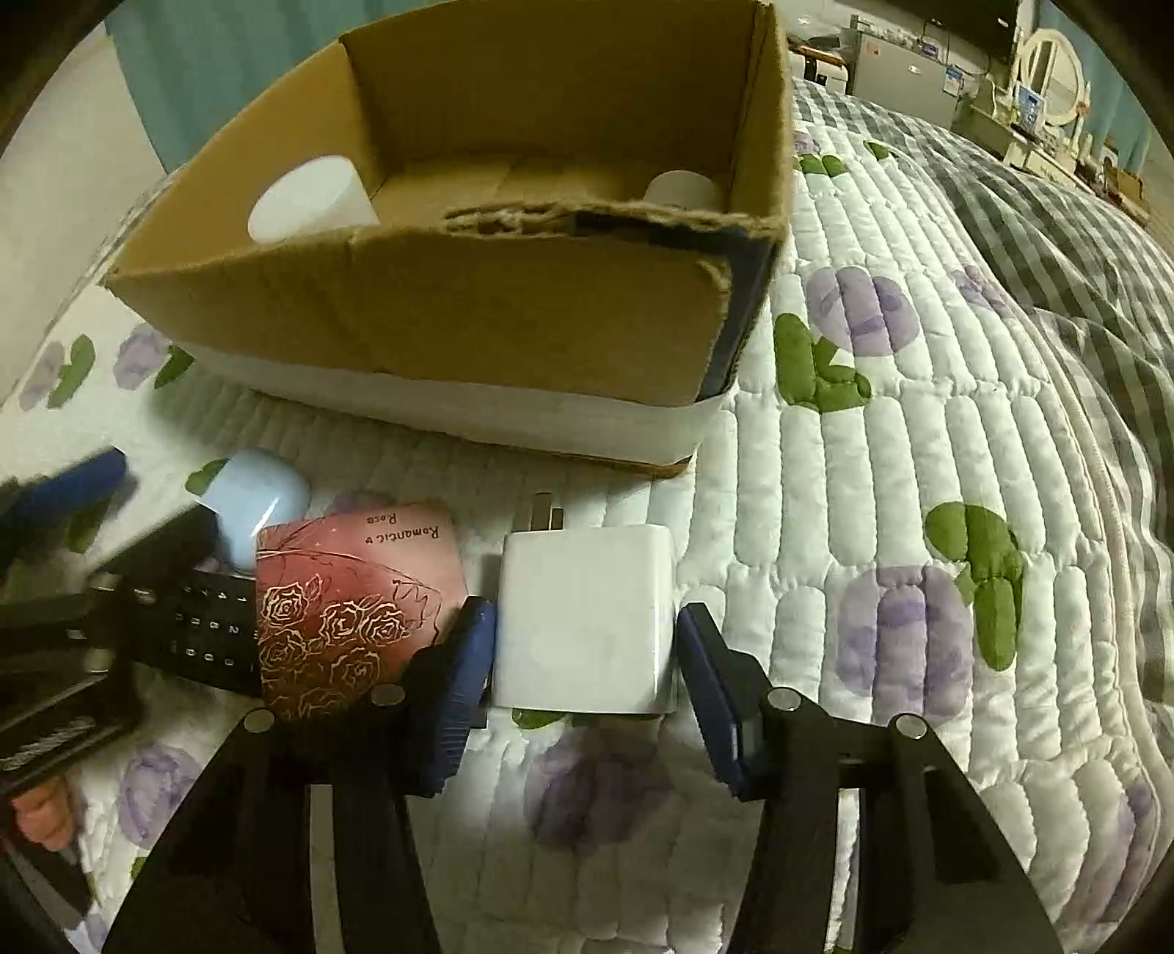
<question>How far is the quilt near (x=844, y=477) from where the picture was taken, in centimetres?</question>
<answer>It's roughly 12 centimetres from the lens.</answer>
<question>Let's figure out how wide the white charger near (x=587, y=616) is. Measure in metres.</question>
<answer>It measures about 0.04 metres.</answer>
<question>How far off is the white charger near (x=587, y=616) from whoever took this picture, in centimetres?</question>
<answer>11 centimetres or so.</answer>
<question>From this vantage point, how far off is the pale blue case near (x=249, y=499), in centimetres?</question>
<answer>Depth: 13 centimetres.</answer>
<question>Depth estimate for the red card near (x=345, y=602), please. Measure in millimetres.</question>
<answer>116 millimetres, roughly.</answer>
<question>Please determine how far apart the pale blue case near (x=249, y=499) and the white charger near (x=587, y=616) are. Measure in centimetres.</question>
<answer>Roughly 13 centimetres in a straight line.</answer>
